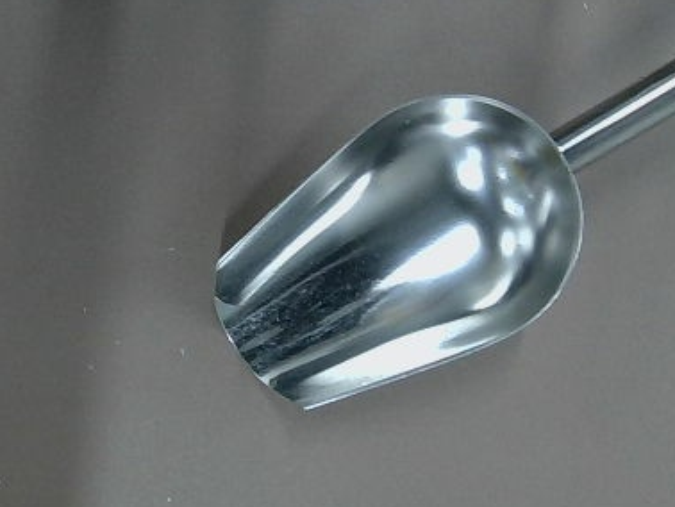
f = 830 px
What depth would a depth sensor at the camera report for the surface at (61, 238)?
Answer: 331 millimetres.
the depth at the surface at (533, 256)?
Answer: 323 millimetres.
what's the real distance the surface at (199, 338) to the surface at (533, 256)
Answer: 138 millimetres.
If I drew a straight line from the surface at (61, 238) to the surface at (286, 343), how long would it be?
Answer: 101 millimetres.
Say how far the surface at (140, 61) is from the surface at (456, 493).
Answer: 224 millimetres.
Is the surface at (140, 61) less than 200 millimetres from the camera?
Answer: No.
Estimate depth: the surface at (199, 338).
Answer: 339 millimetres.
